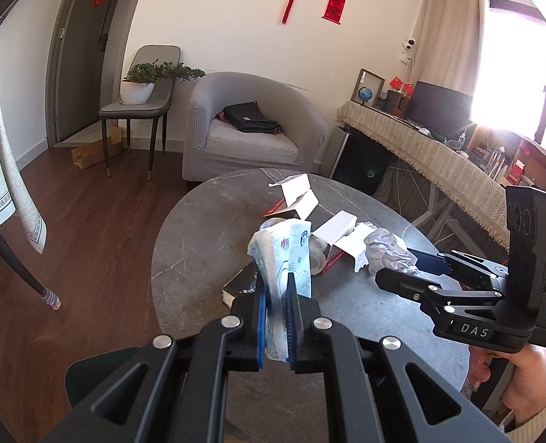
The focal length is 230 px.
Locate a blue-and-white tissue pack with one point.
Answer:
[286,250]

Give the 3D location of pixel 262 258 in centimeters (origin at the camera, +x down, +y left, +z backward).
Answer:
(1.7, 0.5, -10.3)

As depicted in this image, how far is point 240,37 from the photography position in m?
1.14

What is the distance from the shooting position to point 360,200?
449 millimetres

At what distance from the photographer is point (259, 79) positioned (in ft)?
4.28

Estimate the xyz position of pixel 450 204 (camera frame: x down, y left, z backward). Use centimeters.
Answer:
(-9.3, -95.9, -94.6)

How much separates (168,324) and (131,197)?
1.13 metres

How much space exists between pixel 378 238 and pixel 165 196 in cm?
116.9

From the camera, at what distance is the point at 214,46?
114.9 centimetres

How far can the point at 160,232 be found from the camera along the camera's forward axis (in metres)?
0.23

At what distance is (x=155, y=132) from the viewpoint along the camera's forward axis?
1064 mm

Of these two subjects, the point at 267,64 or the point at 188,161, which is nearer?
the point at 188,161

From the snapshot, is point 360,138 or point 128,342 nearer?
point 128,342

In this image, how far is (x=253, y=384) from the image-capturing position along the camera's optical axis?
137mm

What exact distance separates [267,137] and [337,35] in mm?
1034

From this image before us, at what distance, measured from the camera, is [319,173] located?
1.82m

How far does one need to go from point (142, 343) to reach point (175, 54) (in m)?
1.59

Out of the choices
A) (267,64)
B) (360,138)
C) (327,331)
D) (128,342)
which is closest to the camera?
(327,331)
